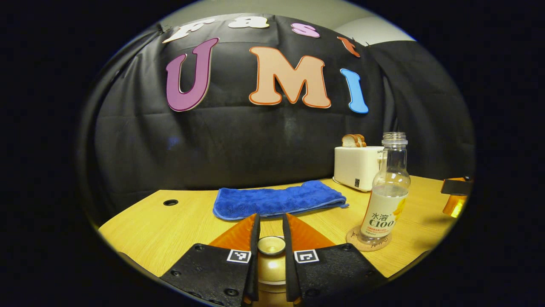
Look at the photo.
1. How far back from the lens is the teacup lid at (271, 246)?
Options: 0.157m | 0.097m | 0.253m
0.097m
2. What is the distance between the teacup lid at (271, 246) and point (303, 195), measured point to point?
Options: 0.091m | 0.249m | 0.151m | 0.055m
0.249m
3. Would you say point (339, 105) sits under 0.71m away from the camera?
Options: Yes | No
Yes
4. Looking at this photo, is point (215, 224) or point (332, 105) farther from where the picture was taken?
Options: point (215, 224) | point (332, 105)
point (332, 105)
